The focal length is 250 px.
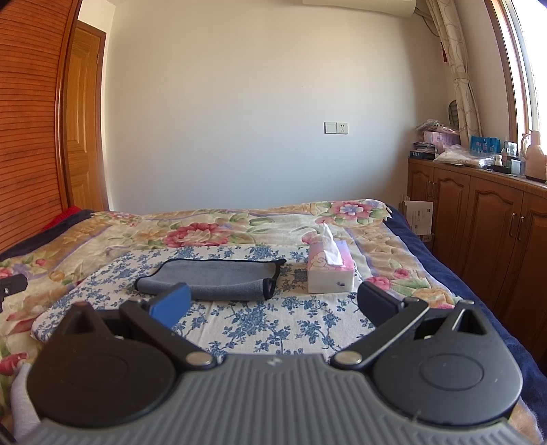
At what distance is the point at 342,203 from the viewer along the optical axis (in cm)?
110.1

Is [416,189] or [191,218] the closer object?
[191,218]

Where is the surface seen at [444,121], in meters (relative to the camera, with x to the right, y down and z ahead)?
(1.360, -0.829, 1.574)

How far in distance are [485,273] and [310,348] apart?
109.8cm

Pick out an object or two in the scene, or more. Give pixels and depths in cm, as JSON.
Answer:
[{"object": "wooden cabinet", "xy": [479, 219], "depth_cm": 93.8}]

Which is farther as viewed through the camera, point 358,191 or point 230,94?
point 358,191

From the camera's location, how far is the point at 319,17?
1412 mm

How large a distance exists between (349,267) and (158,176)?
1805 mm

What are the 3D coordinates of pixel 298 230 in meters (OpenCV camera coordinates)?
(0.079, 0.020, 0.882)

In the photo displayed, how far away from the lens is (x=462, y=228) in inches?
42.81

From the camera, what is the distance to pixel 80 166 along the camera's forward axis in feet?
4.855

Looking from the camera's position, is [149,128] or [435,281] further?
[149,128]

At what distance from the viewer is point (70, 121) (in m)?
1.296

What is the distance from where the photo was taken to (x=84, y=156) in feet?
4.961

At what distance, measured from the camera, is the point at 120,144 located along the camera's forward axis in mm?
1758

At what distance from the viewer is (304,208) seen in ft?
3.534

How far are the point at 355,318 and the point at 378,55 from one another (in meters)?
1.915

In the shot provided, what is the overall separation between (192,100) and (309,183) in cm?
107.7
